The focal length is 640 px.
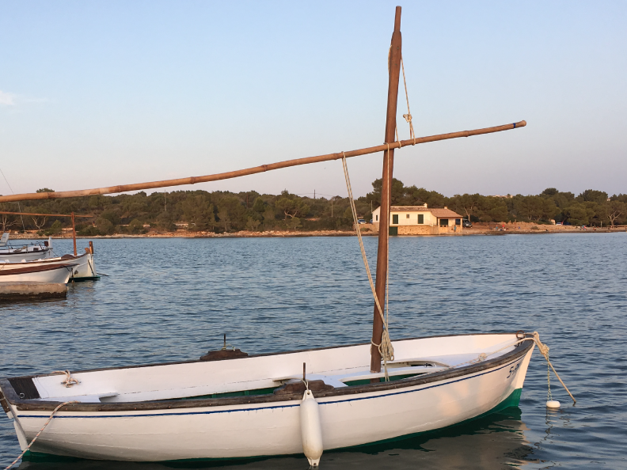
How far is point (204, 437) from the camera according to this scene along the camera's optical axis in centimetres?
734

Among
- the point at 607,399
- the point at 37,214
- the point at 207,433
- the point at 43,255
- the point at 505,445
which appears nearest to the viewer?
the point at 207,433

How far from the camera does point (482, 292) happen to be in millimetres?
29467

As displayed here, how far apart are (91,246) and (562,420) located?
3096 centimetres

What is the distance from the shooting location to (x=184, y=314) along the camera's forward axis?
22.8 meters

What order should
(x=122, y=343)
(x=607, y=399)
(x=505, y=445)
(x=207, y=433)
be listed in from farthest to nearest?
(x=122, y=343)
(x=607, y=399)
(x=505, y=445)
(x=207, y=433)

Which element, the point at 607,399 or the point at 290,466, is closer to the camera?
the point at 290,466

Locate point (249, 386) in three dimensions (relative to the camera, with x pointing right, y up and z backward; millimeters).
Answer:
(-927, -2197, -9189)

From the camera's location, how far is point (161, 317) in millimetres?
22033

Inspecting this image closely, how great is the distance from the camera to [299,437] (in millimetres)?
7610

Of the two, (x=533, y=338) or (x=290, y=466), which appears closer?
(x=290, y=466)

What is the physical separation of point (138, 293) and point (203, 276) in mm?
9518

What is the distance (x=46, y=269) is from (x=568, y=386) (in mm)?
23135

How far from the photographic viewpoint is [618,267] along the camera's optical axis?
43203 mm

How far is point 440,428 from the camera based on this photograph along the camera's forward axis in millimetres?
9088

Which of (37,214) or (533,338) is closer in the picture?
(533,338)

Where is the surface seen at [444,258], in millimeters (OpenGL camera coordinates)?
(11258, -2026, -56346)

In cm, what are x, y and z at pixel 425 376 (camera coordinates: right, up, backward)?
(141, -179, -823)

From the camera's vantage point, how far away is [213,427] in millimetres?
7291

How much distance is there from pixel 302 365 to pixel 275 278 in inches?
1072

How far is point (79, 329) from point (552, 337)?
13554mm

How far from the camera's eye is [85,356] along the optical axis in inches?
593

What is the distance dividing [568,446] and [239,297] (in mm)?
20234
